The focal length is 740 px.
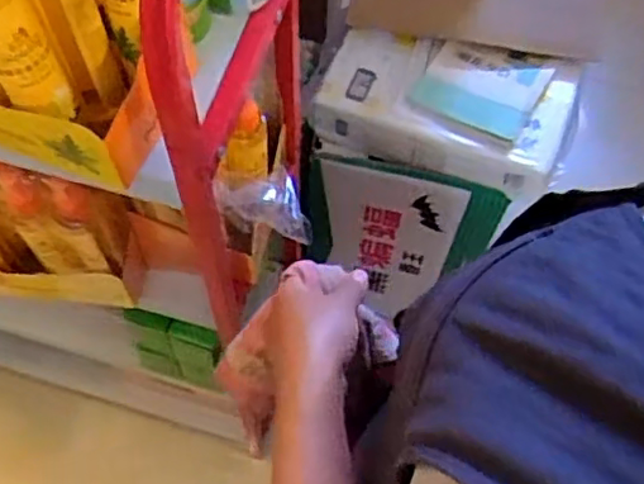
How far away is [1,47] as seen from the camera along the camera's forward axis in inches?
17.17

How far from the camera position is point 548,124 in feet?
3.311

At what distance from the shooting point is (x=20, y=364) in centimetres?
132.5

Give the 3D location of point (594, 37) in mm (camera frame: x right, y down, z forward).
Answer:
(381, -286, 1041)

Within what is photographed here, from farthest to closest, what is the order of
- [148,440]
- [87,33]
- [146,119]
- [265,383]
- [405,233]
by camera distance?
[148,440] > [405,233] > [265,383] > [146,119] > [87,33]

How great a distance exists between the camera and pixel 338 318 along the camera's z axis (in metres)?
0.504

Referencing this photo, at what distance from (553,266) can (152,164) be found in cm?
36.2

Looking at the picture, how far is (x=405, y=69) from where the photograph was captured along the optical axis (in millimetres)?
1051

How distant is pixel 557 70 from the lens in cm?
103.3

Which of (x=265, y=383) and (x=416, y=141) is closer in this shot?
(x=265, y=383)

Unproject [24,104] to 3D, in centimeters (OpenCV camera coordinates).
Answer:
(-19.5, -9.0, 48.3)

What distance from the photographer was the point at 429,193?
3.524ft

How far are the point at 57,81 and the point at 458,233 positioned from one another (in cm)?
78.6

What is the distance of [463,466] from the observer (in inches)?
7.81

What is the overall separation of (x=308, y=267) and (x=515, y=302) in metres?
0.317

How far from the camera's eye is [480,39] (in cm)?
104.9

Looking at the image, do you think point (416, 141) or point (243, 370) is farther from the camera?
point (416, 141)

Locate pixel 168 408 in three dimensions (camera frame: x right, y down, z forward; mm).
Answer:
(-275, 299, 1324)

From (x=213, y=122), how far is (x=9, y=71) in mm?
159

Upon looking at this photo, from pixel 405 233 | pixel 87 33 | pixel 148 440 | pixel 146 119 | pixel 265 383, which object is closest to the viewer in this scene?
pixel 87 33

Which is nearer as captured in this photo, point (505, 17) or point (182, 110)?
point (182, 110)

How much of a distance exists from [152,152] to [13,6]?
0.151 metres

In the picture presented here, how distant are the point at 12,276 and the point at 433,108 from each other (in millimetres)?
586
